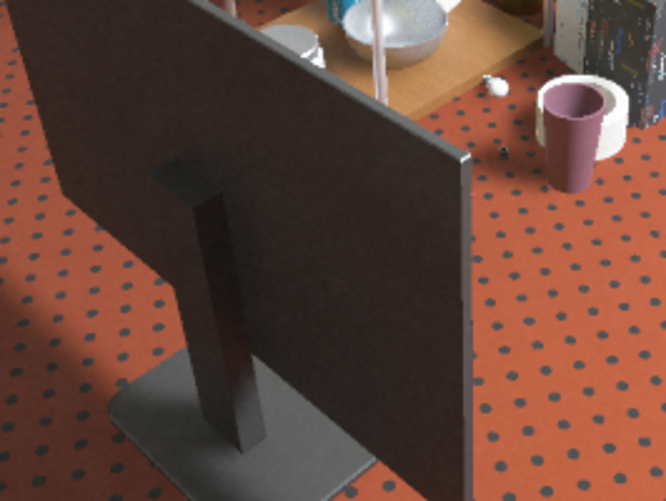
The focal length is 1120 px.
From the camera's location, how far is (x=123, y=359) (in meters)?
1.074

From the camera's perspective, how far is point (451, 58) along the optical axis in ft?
4.511

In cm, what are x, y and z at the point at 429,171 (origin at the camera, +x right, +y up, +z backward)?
(5.0, 4.1, -58.5)

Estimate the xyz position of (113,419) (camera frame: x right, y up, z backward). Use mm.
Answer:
(-185, -143, -1010)

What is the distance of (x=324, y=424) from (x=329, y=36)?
0.618m

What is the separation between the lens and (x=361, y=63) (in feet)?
4.531

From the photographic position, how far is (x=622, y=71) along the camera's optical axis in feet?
4.082

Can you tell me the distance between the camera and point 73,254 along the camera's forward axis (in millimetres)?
1187

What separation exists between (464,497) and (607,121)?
23.13 inches

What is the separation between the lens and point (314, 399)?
861 millimetres

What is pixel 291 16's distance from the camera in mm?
1477

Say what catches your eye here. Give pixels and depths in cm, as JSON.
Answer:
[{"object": "box", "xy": [639, 36], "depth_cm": 119.4}]

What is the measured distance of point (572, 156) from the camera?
115.1 centimetres
